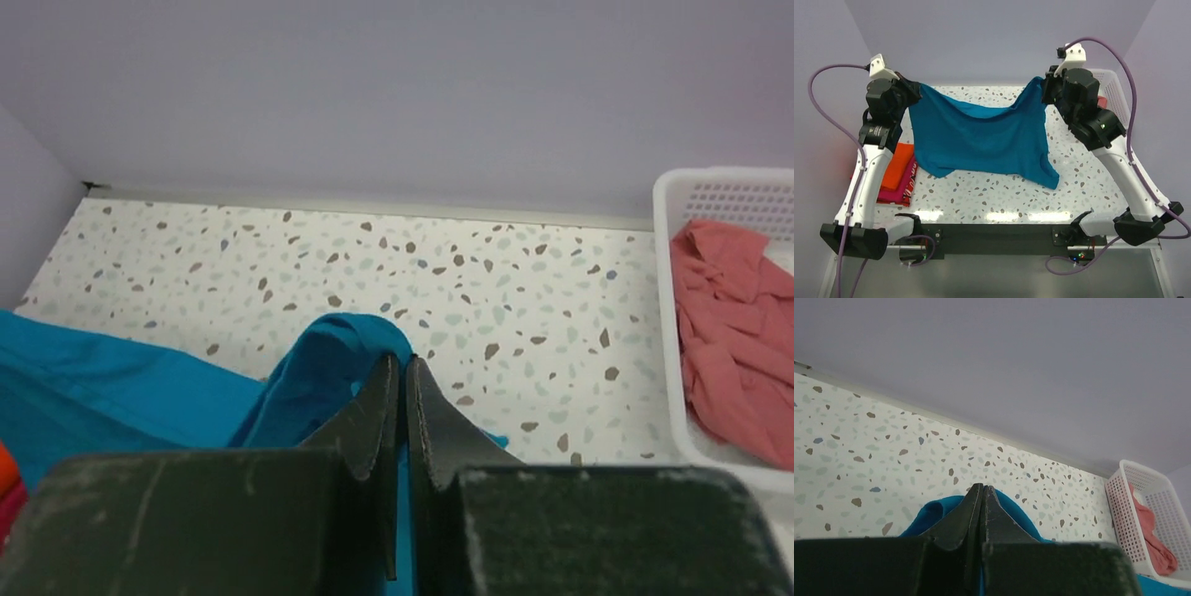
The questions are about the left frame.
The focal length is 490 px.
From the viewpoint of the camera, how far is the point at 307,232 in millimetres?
723

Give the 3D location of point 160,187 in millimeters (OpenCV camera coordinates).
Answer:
(-410, -198, 806)

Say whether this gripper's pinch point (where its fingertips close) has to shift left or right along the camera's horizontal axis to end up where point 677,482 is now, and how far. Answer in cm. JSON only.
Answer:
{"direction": "right", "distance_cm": 1.9}

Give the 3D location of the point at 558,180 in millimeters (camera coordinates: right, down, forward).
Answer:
(199, -163, 636)

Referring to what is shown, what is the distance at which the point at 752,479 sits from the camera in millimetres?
403

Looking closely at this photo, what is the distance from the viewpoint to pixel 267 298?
67.6 centimetres

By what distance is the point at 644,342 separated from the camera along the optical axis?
0.579 metres

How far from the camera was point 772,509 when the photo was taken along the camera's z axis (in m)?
0.481

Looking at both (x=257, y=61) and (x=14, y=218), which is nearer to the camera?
(x=257, y=61)

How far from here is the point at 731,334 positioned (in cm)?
51.9

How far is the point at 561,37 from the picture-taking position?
0.473 m

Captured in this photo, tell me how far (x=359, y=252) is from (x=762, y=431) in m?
0.510

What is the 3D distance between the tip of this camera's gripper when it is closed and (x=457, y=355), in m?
0.458

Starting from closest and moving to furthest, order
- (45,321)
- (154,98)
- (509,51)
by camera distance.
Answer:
(509,51) → (154,98) → (45,321)

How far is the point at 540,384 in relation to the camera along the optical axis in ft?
1.872

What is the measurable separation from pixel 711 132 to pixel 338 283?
481 millimetres

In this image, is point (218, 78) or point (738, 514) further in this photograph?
point (218, 78)

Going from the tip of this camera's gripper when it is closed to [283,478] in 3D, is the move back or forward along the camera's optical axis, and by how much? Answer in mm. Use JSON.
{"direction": "back", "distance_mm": 117}

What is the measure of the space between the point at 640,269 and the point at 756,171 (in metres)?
0.161

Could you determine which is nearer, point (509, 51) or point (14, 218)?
point (509, 51)

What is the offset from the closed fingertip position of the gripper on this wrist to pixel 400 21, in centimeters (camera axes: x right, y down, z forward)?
(-0.6, -30.3, 33.7)

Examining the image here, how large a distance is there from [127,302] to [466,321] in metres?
0.488

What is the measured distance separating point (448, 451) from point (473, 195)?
2.119ft

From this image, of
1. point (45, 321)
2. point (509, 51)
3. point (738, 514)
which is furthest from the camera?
point (45, 321)

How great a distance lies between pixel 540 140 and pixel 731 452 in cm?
40.1

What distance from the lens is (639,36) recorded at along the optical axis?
458mm

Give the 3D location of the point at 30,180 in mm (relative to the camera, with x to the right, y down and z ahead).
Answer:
(-599, -199, 767)
